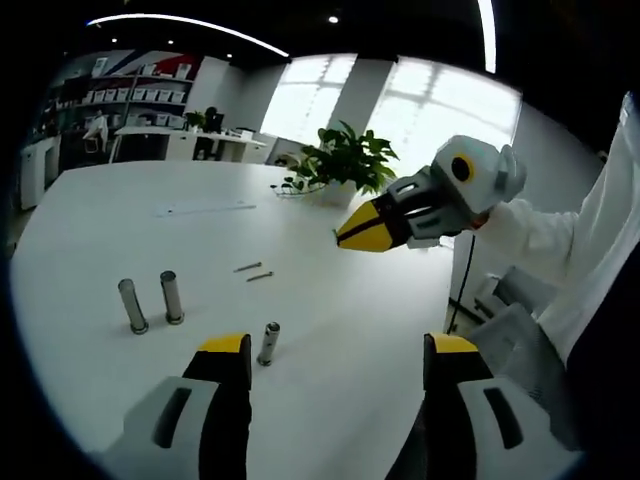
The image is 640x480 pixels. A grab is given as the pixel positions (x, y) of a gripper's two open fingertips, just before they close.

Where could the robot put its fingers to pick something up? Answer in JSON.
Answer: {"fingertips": [[252, 339], [285, 349]]}

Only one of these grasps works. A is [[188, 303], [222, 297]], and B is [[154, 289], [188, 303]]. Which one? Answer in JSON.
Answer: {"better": "B", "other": "misses"}

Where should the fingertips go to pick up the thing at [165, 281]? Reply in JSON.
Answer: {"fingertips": [[154, 298], [187, 294]]}

